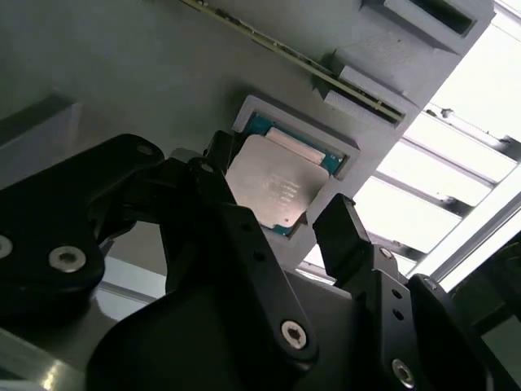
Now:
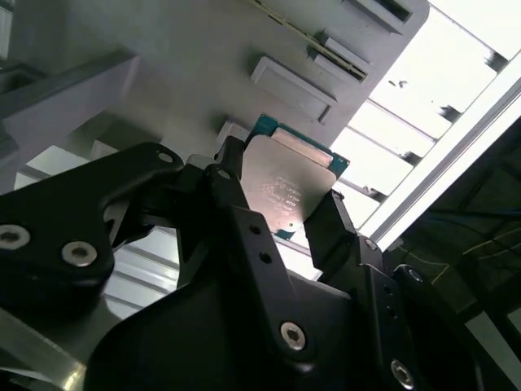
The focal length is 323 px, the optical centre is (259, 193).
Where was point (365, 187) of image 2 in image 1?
[397, 244]
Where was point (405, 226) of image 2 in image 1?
[450, 286]
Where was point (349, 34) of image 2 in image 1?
[372, 54]
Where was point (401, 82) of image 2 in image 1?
[444, 111]
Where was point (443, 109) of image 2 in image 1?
[502, 142]
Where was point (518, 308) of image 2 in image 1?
out of view
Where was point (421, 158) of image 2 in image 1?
[472, 207]
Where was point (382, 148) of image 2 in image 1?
[419, 198]
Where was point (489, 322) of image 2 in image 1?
[518, 328]
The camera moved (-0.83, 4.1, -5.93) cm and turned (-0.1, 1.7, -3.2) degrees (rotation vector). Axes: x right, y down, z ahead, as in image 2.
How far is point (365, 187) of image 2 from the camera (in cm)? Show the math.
In image 1: (397, 244)
Lens distortion: small
Corrected for the turn = (397, 244) rotated by (0.1, -1.7, 3.2) degrees = (383, 250)
Shift in y = 250 - 187 = 63 px
Pixels from centre = 250 - 193 = 57 px
Depth = (focal length * move down - pixels from centre * move ahead) / shift = (323 * 4.1 - 57 * (-5.93)) / 63 = (1324.3 - (-338.01)) / 63 = 1662.31 / 63 = 26.4 cm
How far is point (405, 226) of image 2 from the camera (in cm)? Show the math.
In image 1: (450, 286)
Lens distortion: small
Corrected for the turn = (450, 286) rotated by (0.1, -1.7, 3.2) degrees = (432, 294)
Shift in y = 294 - 226 = 68 px
Pixels from centre = 294 - 193 = 101 px
Depth = (focal length * move down - pixels from centre * move ahead) / shift = (323 * 4.1 - 101 * (-5.93)) / 68 = (1324.3 - (-598.93)) / 68 = 1923.23 / 68 = 28.3 cm
